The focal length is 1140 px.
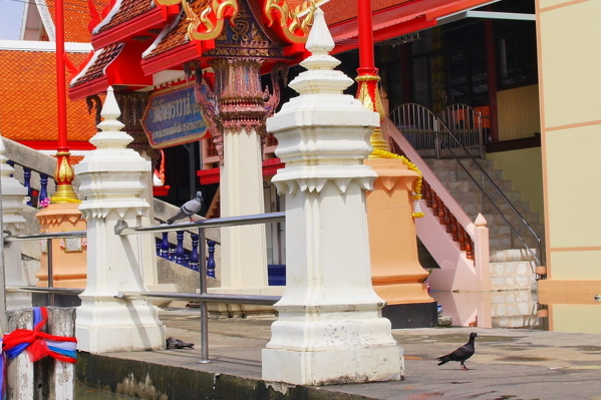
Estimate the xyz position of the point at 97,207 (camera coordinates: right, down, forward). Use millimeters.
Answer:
(-1489, 52, 8342)

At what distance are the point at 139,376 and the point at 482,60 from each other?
16.4m

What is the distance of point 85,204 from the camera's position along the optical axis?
8455 mm

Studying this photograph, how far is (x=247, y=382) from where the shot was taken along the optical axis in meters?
6.27

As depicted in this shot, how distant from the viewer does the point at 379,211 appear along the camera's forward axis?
1020 centimetres

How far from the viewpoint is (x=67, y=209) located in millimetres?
14526

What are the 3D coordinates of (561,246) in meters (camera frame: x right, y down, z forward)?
(3.94, 0.70, 17.41)

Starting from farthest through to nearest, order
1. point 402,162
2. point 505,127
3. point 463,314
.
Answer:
point 505,127
point 463,314
point 402,162

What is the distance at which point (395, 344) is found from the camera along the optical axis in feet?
19.7

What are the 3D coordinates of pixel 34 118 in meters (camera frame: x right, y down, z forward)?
(-6.39, -1.95, 27.22)

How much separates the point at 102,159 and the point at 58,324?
280cm

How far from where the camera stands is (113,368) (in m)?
8.06

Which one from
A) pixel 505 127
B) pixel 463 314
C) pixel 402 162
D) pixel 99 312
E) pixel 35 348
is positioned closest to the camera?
pixel 35 348

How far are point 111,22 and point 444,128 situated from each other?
387 inches

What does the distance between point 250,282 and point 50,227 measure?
12.1 ft

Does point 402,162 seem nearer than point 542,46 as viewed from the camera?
Yes

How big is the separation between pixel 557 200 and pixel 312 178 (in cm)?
1215

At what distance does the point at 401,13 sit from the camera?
19.9 meters

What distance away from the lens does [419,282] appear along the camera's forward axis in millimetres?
10336

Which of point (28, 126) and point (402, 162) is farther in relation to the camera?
point (28, 126)

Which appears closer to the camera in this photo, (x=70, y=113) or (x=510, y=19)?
(x=510, y=19)

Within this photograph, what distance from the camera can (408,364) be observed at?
680cm

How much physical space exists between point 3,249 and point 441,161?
13.7 m
